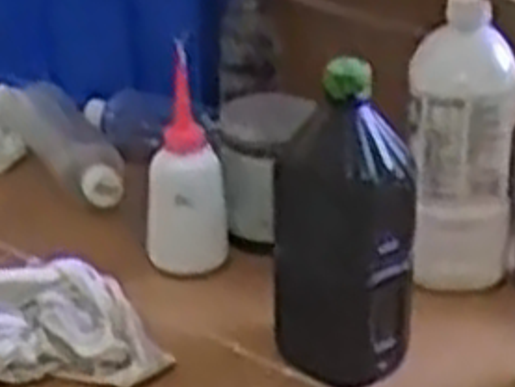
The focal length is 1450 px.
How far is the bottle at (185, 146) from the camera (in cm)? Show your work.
Edge pixels: (179, 40), (179, 277)
Real size: about 17.9 cm
Size in pixels = 277 - 40 = 237 px
Depth = focal length * real size / size in pixels = 1450 * 17.9 / 237 = 109.5 cm
